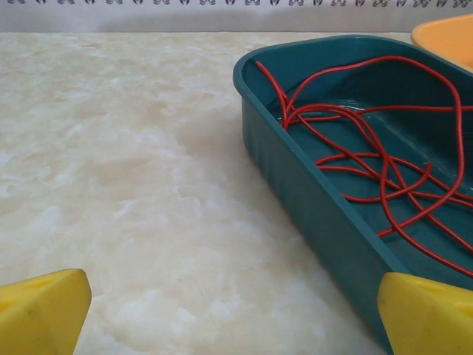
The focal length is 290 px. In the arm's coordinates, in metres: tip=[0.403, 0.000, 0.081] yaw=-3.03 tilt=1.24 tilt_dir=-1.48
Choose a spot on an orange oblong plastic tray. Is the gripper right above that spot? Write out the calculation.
Orange oblong plastic tray: at (447, 37)
Where the gripper would land: (225, 347)
Offset right in the picture ≈ 0.207 m
Offset up in the picture ≈ 0.255 m
Picture right, in the arm's axes = (cos(yaw), sin(yaw)) = (cos(-3.03), sin(-3.03)) = (-0.994, -0.111)
Picture up, in the arm's axes = (-sin(yaw), cos(yaw)) = (0.111, -0.994)
Move = offset right × picture right + offset up × picture up = 0.207 × (-0.994, -0.111) + 0.255 × (0.111, -0.994) = (-0.177, -0.276) m
New position = tip + move = (0.403, 0.000) + (-0.177, -0.276) = (0.226, -0.276) m
Distance to move = √((-0.177)² + (-0.276)²) = 0.328 m
Lined up (within 0.02 m)? 0.328 ≥ 0.02, so no
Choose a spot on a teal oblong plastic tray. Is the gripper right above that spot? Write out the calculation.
Teal oblong plastic tray: at (341, 228)
Where the gripper would land: (225, 347)
Offset right in the picture ≈ 0.050 m
Offset up in the picture ≈ 0.037 m
Picture right, in the arm's axes = (cos(yaw), sin(yaw)) = (cos(-3.03), sin(-3.03)) = (-0.994, -0.111)
Picture up, in the arm's axes = (-sin(yaw), cos(yaw)) = (0.111, -0.994)
Move = offset right × picture right + offset up × picture up = 0.050 × (-0.994, -0.111) + 0.037 × (0.111, -0.994) = (-0.046, -0.042) m
New position = tip + move = (0.403, 0.000) + (-0.046, -0.042) = (0.357, -0.042) m
Distance to move = √((-0.046)² + (-0.042)²) = 0.062 m
Lined up (within 0.02 m)? 0.062 ≥ 0.02, so no
